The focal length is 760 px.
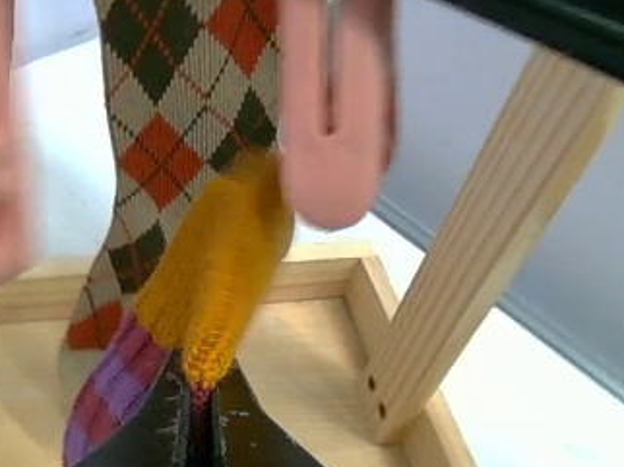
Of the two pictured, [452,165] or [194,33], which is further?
[452,165]

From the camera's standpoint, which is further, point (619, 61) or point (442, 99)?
point (442, 99)

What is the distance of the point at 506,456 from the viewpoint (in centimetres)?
52.7

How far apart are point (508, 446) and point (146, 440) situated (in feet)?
1.57

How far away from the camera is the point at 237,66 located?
266 mm

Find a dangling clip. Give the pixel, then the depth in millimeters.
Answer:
(338, 99), 103 millimeters

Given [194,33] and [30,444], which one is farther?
[30,444]

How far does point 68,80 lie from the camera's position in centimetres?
70.7

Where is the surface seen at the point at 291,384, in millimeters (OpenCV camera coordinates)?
(-15, 103, 516)

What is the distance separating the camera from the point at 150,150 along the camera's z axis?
30.2cm

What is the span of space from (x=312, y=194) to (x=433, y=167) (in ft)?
1.95

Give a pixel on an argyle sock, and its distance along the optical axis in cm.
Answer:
(187,41), 26.5 cm

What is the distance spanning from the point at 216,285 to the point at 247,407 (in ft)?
0.09

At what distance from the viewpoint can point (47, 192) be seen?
59.6 centimetres

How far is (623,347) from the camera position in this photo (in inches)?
24.60

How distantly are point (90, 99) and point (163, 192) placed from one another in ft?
1.37

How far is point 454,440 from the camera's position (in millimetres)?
460

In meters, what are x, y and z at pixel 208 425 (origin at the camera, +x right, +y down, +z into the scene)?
(-0.015, 0.028, 0.108)

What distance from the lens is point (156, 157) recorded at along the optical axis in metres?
0.30
